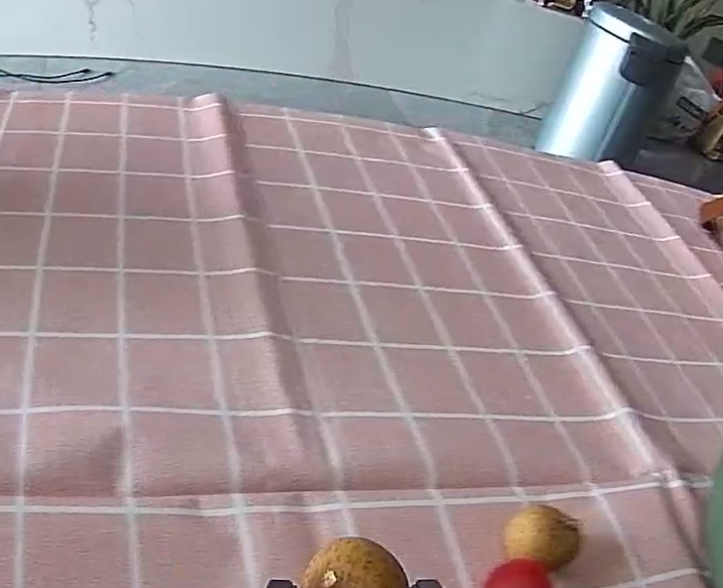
What depth would a depth sensor at the camera report for the surface at column 534, row 81? Reply in plain English. Answer: Roughly 186.2 cm.
Depth-wise, the surface at column 143, row 35 or the surface at column 578, row 439: which comes first? Reply in plain English. Answer: The nearer one is the surface at column 578, row 439.
How far does the camera sit from the surface at column 75, row 483? Reply in plain English. Answer: Around 23.7 cm.
The surface at column 133, row 447 closer than 50 cm to the lens? Reply YES or NO. Answer: YES
Guess how far the surface at column 296, row 446 is from the lens. Reply in plain English. Answer: It's about 27.6 cm away.
